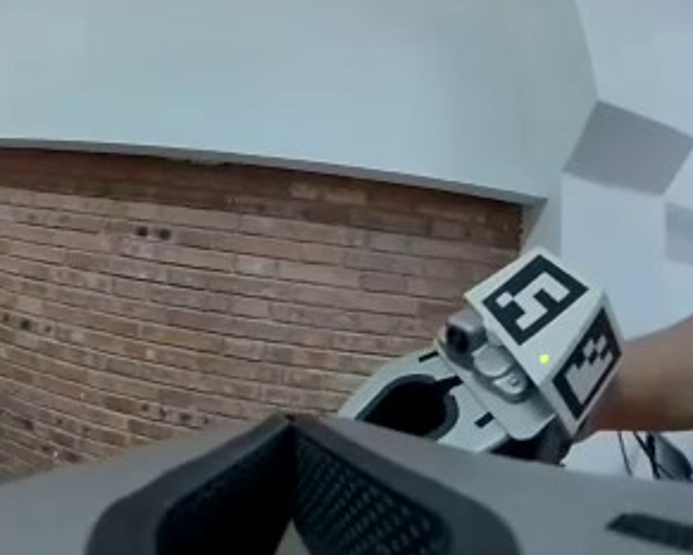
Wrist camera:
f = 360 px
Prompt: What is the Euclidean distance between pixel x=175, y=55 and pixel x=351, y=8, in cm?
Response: Somewhere around 52 centimetres.

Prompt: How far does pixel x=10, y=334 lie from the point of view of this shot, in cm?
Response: I'd say 87 centimetres.

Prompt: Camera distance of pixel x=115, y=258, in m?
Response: 0.91 metres or so.

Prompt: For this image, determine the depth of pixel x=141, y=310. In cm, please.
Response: 93 centimetres from the camera.

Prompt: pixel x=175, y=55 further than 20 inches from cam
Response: Yes

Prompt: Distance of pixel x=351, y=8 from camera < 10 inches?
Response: No

